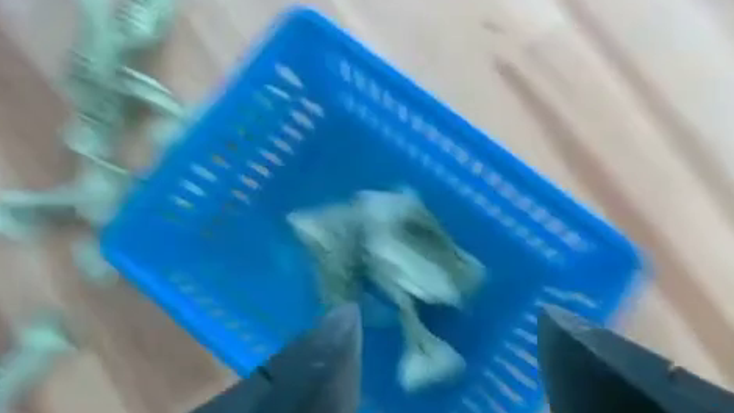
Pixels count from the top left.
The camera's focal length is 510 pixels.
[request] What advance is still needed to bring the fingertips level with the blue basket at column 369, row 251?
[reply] 8.8 cm
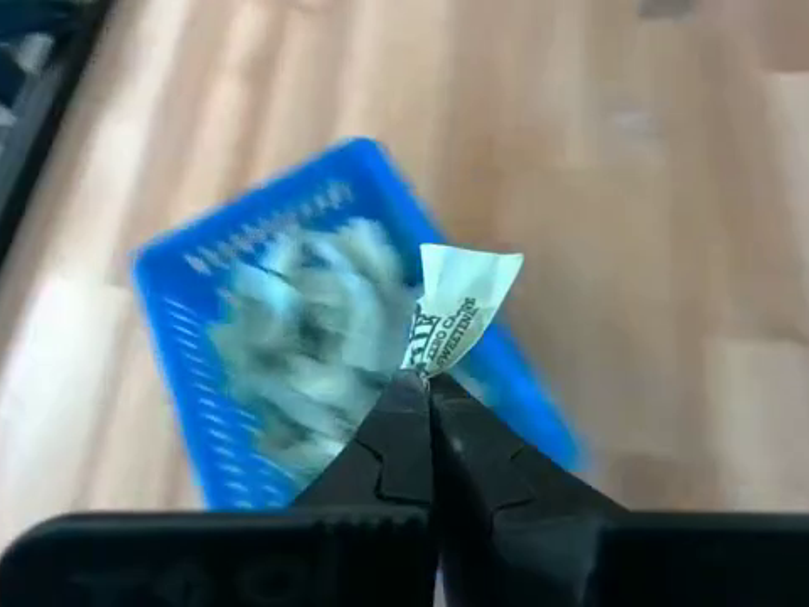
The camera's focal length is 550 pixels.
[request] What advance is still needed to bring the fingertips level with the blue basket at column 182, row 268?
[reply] 12.3 cm
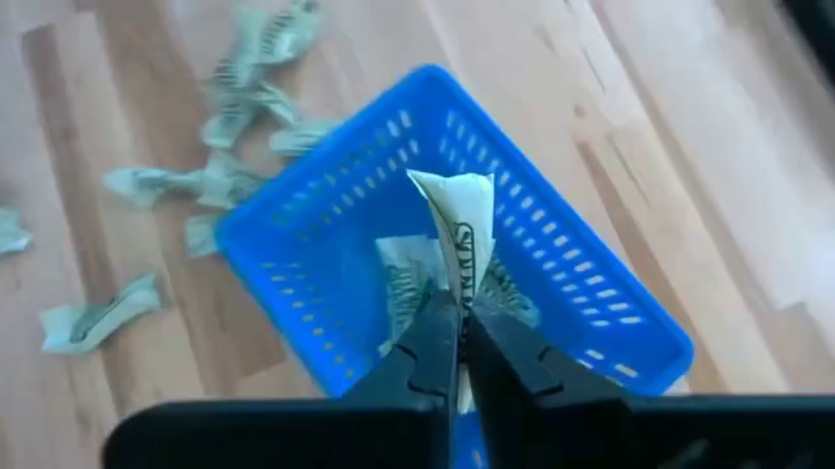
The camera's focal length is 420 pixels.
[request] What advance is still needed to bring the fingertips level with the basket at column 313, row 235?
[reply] 9.5 cm
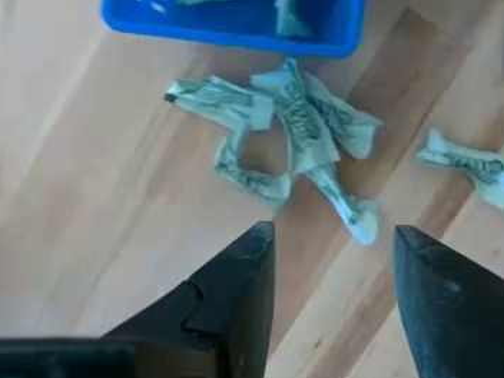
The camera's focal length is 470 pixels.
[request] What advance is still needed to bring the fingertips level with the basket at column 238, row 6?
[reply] 17.4 cm
